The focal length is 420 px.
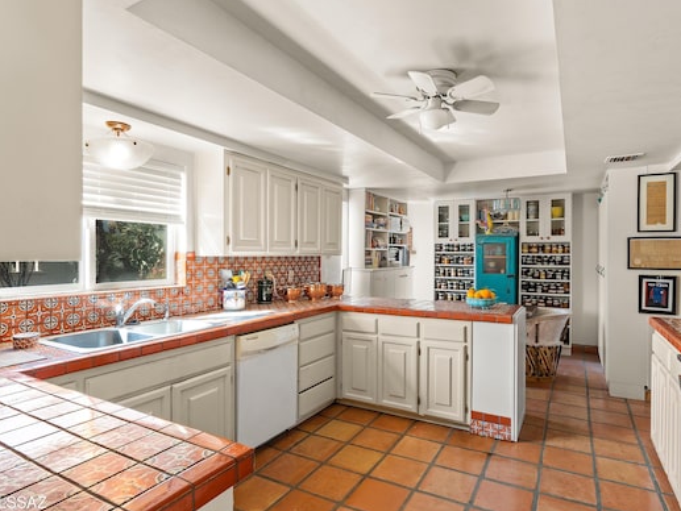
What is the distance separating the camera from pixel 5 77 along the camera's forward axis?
1.89ft

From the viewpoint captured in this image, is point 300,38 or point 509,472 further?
point 509,472

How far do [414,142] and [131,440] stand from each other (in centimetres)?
346

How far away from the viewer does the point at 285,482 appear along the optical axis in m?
2.45

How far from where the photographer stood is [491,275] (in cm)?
598

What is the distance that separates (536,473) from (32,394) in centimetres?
259

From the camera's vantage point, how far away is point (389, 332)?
11.2 ft

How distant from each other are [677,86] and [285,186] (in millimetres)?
2732

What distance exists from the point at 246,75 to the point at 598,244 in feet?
17.6

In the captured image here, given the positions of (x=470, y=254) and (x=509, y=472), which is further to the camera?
(x=470, y=254)

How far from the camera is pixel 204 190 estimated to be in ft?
10.7

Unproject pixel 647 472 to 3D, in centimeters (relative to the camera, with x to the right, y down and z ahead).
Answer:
(185, 130, 251)

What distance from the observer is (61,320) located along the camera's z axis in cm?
244

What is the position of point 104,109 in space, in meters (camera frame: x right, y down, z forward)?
(-1.23, -0.76, 2.23)

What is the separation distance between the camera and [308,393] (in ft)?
10.9

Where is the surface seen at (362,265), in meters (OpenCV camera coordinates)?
(0.28, 0.12, 5.27)

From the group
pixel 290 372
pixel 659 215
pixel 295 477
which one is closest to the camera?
pixel 295 477

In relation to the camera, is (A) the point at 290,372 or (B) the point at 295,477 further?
(A) the point at 290,372

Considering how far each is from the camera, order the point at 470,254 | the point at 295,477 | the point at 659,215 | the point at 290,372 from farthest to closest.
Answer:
the point at 470,254 > the point at 659,215 > the point at 290,372 > the point at 295,477

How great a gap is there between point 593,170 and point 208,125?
3.51m

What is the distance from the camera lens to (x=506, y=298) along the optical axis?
233 inches

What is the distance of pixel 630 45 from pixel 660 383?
1997 millimetres

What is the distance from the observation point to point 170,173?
10.4 feet
